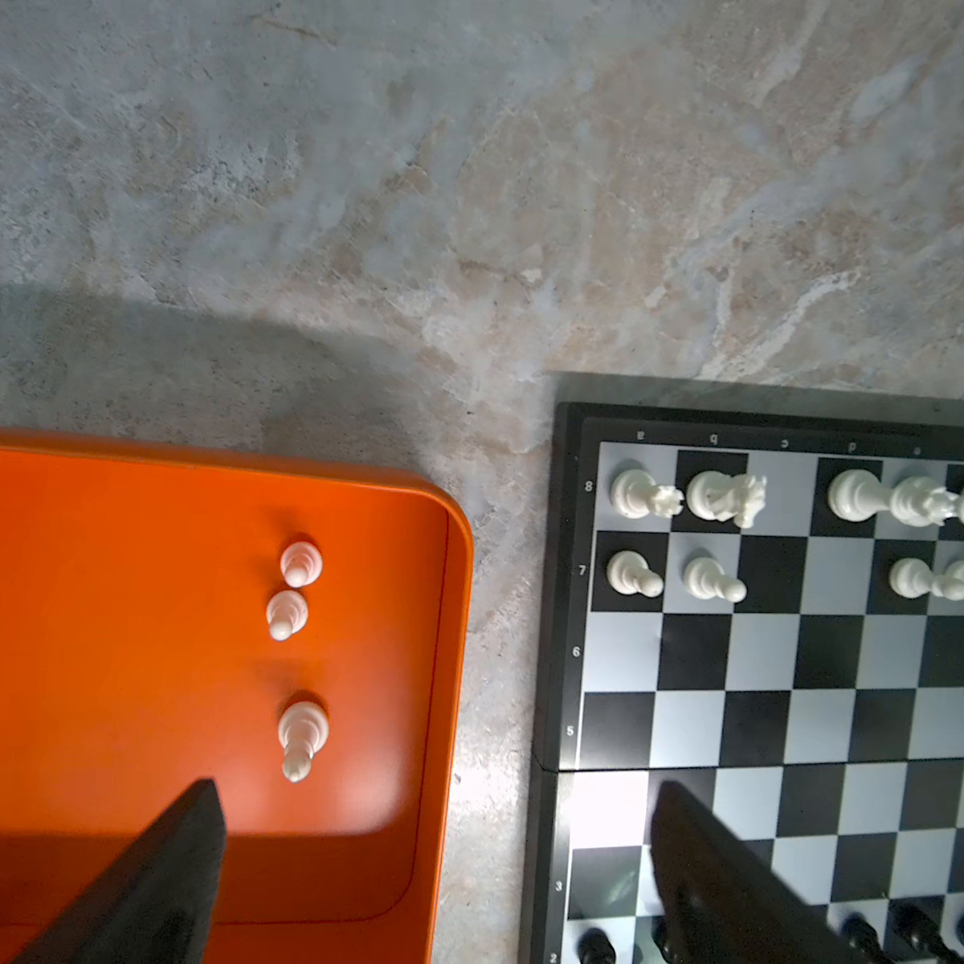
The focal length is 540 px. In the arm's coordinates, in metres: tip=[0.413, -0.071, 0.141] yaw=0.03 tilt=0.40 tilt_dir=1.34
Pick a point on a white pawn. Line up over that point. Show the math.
White pawn: at (706, 580)
Spot straight below the gripper: (395, 602)
Offset right in the picture ≈ 0.123 m
Offset up in the picture ≈ 0.008 m
Picture right, in the arm's axes = (cos(yaw), sin(yaw)) = (cos(0.03), sin(0.03)) = (1.000, 0.030)
Picture up, in the arm's axes = (-sin(yaw), cos(yaw)) = (-0.030, 1.000)
Move = offset right · picture right + offset up · picture up = 0.123 · (1.000, 0.030) + 0.008 · (-0.030, 1.000) = (0.123, 0.012) m
Target = tip + move = (0.413, -0.071) + (0.123, 0.012) = (0.536, -0.059) m
Length of the move = √(0.123² + 0.012²) = 0.124 m
Lined up already (within 0.02 m)? 0.124 ≥ 0.02, so no
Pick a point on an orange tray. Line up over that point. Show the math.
Orange tray: at (42, 664)
Spot straight below the gripper: (395, 602)
Offset right in the picture ≈ -0.136 m
Offset up in the picture ≈ -0.018 m
Picture right, in the arm's axes = (cos(yaw), sin(yaw)) = (cos(0.03), sin(0.03)) = (1.000, 0.030)
Picture up, in the arm's axes = (-sin(yaw), cos(yaw)) = (-0.030, 1.000)
Move = offset right · picture right + offset up · picture up = -0.136 · (1.000, 0.030) + (-0.018) · (-0.030, 1.000) = (-0.135, -0.022) m
Target = tip + move = (0.413, -0.071) + (-0.135, -0.022) = (0.278, -0.093) m
Length of the move = √((-0.135)² + (-0.022)²) = 0.137 m
Lined up already (within 0.02 m)? 0.137 ≥ 0.02, so no
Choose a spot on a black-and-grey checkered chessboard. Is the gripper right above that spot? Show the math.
Black-and-grey checkered chessboard: at (867, 725)
Spot straight below the gripper: (395, 602)
Offset right in the picture ≈ 0.210 m
Offset up in the picture ≈ -0.058 m
Picture right, in the arm's axes = (cos(yaw), sin(yaw)) = (cos(0.03), sin(0.03)) = (1.000, 0.030)
Picture up, in the arm's axes = (-sin(yaw), cos(yaw)) = (-0.030, 1.000)
Move = offset right · picture right + offset up · picture up = 0.210 · (1.000, 0.030) + (-0.058) · (-0.030, 1.000) = (0.212, -0.052) m
Target = tip + move = (0.413, -0.071) + (0.212, -0.052) = (0.625, -0.123) m
Length of the move = √(0.212² + (-0.052)²) = 0.218 m
Lined up (within 0.02 m)? 0.218 ≥ 0.02, so no
